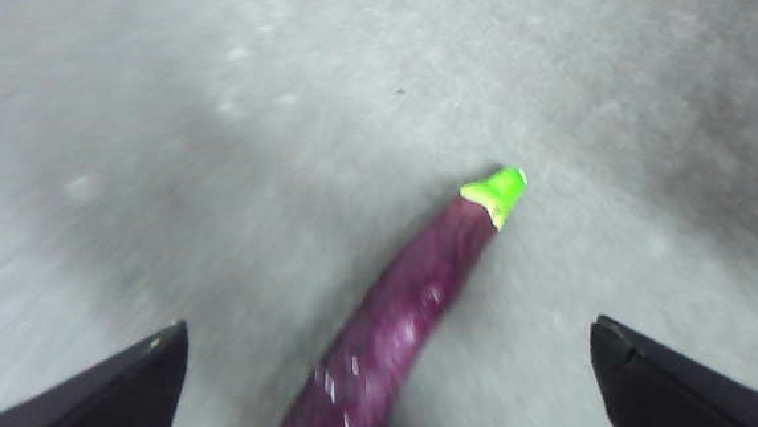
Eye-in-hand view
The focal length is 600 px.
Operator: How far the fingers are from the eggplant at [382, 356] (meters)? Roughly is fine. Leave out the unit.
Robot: 0.11
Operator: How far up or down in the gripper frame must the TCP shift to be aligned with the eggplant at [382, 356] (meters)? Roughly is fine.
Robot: down by 0.07
